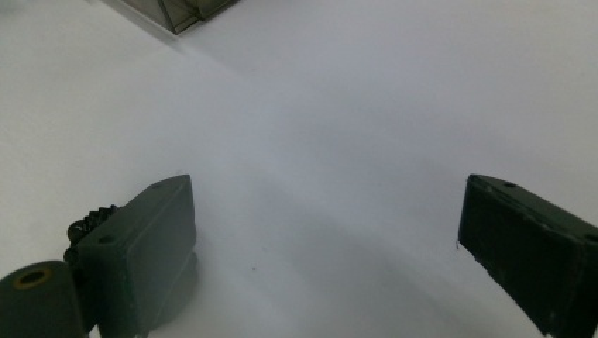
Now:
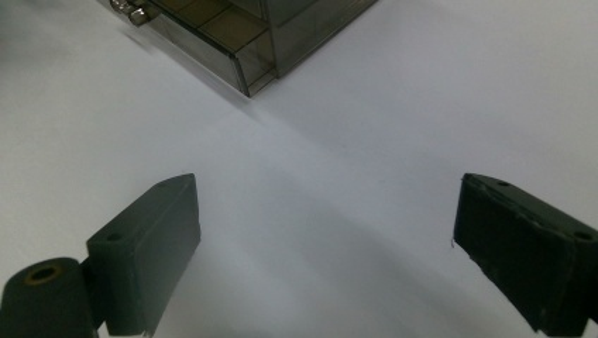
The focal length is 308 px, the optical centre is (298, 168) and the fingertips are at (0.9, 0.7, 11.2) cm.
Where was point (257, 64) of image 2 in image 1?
[184, 8]
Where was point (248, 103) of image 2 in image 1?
[176, 40]
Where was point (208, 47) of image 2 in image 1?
out of view
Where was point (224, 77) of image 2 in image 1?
[153, 19]
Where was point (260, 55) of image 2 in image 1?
[187, 2]
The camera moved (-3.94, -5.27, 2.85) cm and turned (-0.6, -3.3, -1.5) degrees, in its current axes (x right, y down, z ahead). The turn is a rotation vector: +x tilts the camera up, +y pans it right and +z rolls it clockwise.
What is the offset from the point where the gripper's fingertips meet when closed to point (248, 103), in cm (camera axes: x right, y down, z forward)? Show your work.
Match in image 1: (176, 40)
Lens distortion: small
With the camera's turn undone = (176, 40) rotated by (0.6, 3.3, 1.5) degrees = (199, 36)
Parallax in y = 36 - 103 = -67 px
Pixels from centre = 36 - 168 = -132 px
Depth = (focal length * move down - pixels from centre * move ahead) / parallax = (308 * (-5.27) - (-132) * 2.85) / (-67) = (-1623.16 - (-376.2)) / (-67) = -1246.96 / (-67) = 18.6 cm
Right of the camera = (x - centre x) * depth / focal length = (248 - 298) * 18.6 / 308 = -3.0 cm
Down from the camera = (y - centre y) * depth / focal length = (103 - 168) * 18.6 / 308 = -3.9 cm
Offset = (right, down, depth) - fingertips = (-3.0, -3.9, 18.6) - (0.9, 0.7, 11.2) = (-3.9, -4.6, 7.4) cm
Between the fingers? no
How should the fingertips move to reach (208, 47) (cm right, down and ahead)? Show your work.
Match in image 1: out of view, so can't triangulate
Depth ≈ 17.0 cm
Right of the camera = (x - centre x) * depth / focal length = (208 - 298) * 17.0 / 308 = -5.0 cm
Down from the camera = (y - centre y) * depth / focal length = (47 - 168) * 17.0 / 308 = -6.7 cm
Offset = (right, down, depth) - fingertips = (-5.0, -6.7, 17.0) - (0.9, 0.7, 11.2) = (-5.9, -7.4, 5.8) cm
Between the fingers? no
